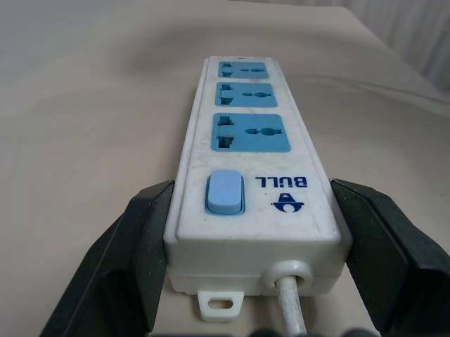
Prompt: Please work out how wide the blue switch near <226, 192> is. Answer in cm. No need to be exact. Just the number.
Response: 1

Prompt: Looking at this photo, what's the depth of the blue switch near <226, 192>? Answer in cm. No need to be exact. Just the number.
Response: 9

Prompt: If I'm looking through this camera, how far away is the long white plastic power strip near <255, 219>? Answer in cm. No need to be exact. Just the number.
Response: 9

